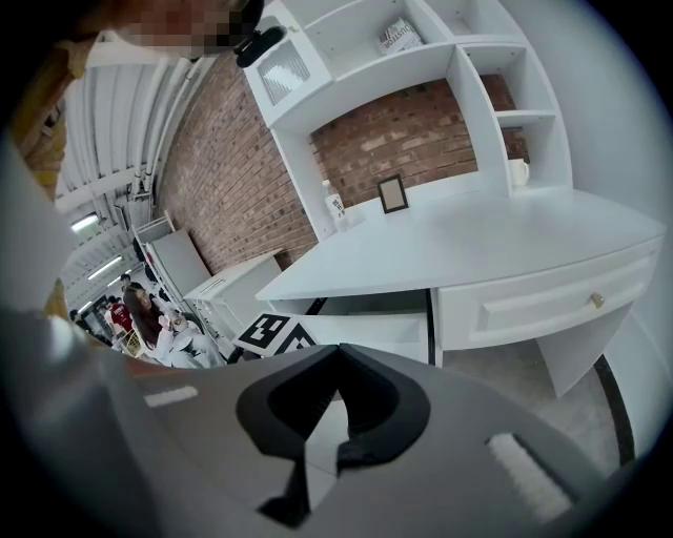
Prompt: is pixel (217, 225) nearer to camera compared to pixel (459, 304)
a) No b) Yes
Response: a)

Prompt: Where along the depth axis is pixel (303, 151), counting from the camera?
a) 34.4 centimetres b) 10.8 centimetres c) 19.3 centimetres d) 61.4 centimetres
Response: d)

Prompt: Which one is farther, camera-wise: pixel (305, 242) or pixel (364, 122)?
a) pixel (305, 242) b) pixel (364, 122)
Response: a)

